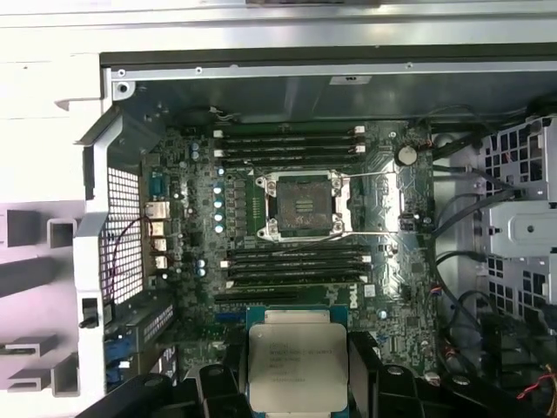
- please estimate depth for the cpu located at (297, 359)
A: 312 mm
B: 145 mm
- B: 145 mm
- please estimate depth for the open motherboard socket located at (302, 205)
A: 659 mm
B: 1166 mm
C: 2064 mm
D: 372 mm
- D: 372 mm
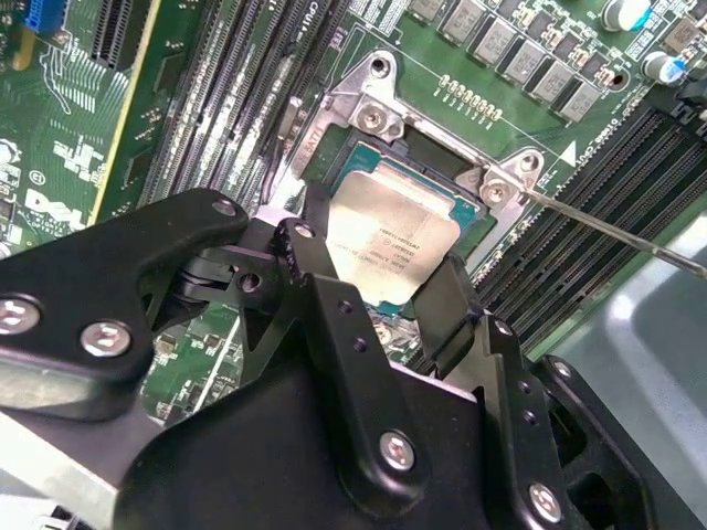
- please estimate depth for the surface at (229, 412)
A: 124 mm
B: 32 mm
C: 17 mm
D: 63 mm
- D: 63 mm
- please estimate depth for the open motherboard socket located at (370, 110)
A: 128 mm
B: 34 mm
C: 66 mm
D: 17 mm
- A: 128 mm
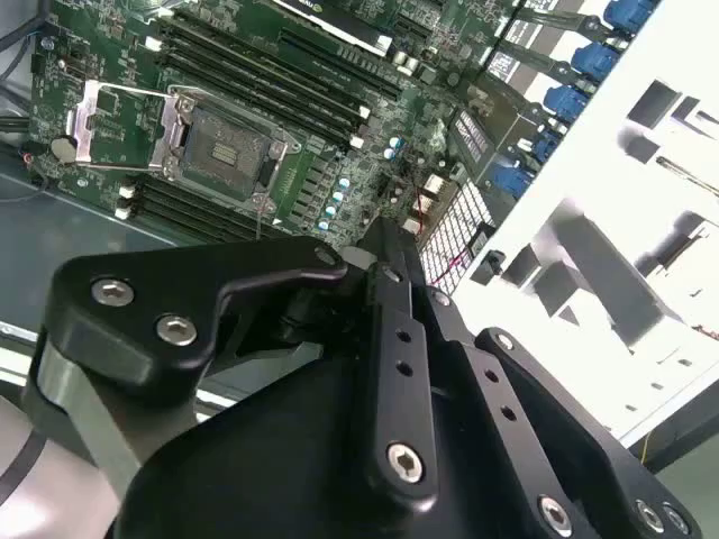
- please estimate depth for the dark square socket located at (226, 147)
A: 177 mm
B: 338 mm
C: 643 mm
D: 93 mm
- B: 338 mm
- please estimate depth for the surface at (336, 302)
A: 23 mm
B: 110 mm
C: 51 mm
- B: 110 mm
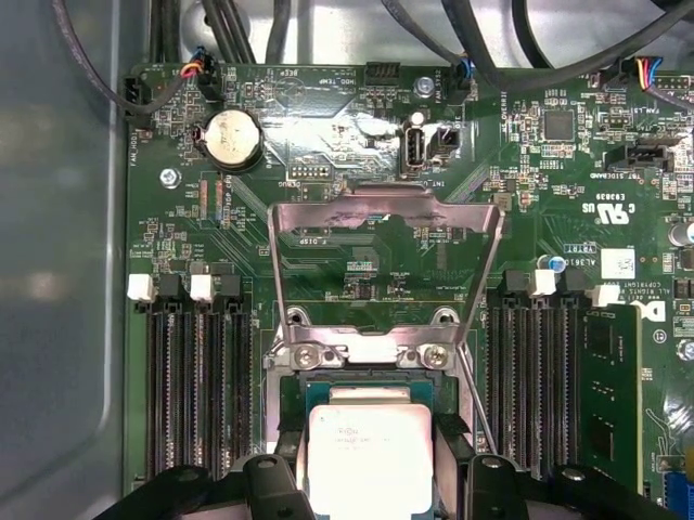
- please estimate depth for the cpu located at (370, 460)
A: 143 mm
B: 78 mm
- A: 143 mm
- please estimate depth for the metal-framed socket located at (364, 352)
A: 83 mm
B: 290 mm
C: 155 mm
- C: 155 mm
